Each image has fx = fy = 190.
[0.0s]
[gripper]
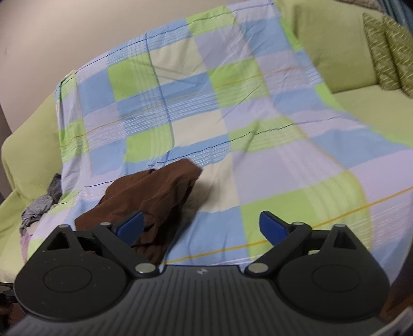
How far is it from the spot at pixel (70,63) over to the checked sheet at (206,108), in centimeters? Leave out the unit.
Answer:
84.1
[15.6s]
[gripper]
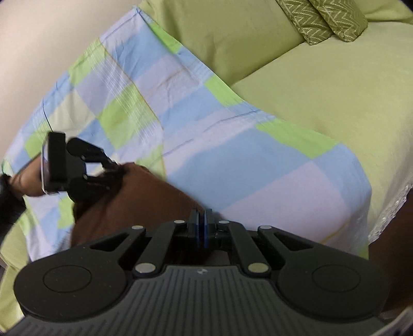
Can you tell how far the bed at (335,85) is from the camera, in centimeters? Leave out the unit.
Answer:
28.8
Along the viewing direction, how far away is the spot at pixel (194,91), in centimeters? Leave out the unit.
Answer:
48.1
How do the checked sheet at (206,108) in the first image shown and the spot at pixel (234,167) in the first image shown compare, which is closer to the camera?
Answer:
spot at pixel (234,167) in the first image shown
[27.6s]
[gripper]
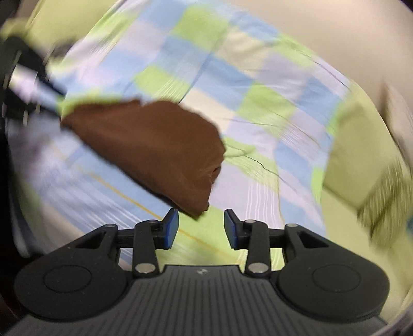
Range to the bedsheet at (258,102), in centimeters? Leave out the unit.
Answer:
61.2
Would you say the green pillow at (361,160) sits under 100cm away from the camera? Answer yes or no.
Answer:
Yes.
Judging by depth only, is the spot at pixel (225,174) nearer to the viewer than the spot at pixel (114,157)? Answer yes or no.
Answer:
No.
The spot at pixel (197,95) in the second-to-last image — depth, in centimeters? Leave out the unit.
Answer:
47.4
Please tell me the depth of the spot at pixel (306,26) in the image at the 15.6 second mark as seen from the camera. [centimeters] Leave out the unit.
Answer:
46.4
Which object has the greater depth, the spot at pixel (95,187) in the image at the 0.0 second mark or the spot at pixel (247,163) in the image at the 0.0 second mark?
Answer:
spot at pixel (95,187) in the image at the 0.0 second mark
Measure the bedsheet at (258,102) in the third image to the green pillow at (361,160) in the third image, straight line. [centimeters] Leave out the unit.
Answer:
54.4
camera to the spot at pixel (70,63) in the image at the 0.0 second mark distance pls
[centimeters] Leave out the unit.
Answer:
75.8
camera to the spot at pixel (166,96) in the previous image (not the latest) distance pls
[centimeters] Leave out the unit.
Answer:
50.1
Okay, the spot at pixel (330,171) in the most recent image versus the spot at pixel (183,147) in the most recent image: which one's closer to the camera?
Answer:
spot at pixel (183,147) in the most recent image
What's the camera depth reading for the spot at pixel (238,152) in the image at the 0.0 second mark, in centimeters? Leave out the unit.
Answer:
38.4
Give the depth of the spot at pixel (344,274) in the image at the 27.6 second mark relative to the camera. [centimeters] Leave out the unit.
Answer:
4.3
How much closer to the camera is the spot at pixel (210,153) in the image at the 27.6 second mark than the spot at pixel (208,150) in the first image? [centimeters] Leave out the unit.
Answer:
9.6
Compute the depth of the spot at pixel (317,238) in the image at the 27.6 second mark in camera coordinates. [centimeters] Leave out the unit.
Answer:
7.0
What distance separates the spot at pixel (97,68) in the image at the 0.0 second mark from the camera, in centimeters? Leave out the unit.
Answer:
60.4
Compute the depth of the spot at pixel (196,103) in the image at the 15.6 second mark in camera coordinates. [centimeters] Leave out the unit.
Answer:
46.8
